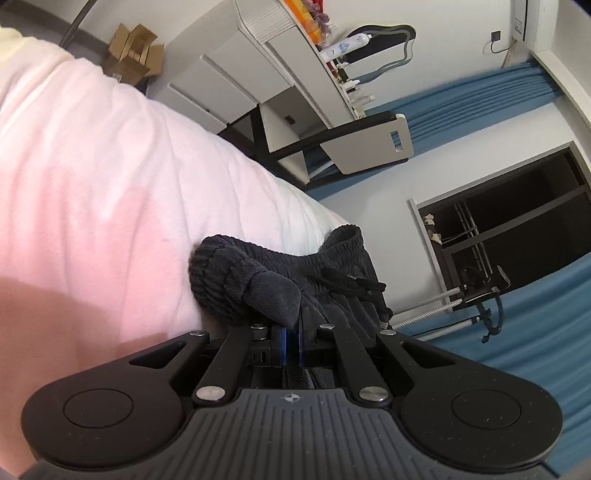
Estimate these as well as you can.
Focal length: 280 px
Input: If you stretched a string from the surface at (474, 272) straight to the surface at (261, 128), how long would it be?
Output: Close to 121.8 cm.
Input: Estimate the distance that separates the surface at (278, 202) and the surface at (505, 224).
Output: It's about 172.3 cm.
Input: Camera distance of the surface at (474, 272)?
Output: That's 117.0 cm.
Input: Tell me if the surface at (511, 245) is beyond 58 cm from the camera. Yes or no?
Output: Yes
